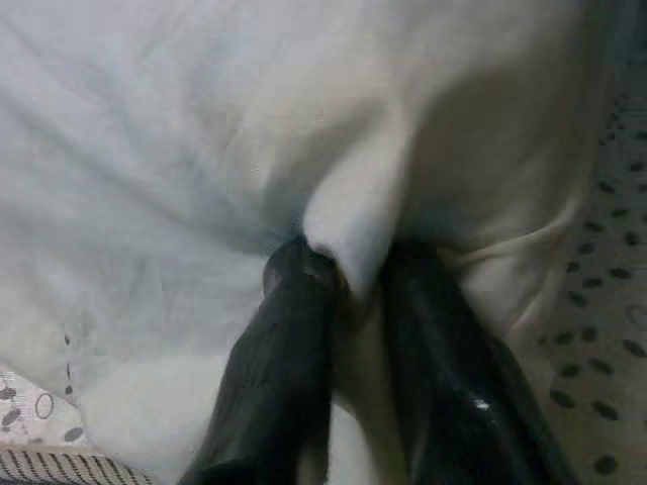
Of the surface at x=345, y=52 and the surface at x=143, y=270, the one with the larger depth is the surface at x=143, y=270.
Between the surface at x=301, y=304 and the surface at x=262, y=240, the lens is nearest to the surface at x=301, y=304.
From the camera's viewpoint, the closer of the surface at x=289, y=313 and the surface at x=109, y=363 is the surface at x=289, y=313.
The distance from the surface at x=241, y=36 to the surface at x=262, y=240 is 4 centimeters.
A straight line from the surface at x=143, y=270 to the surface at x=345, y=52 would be 8 centimeters long.
